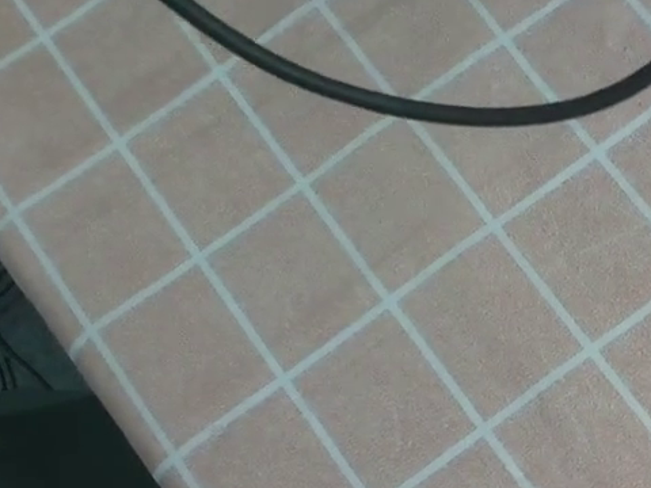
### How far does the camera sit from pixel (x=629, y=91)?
0.385 m.

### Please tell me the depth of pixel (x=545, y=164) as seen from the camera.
0.385 m.

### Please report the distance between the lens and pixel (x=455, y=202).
0.387 m.

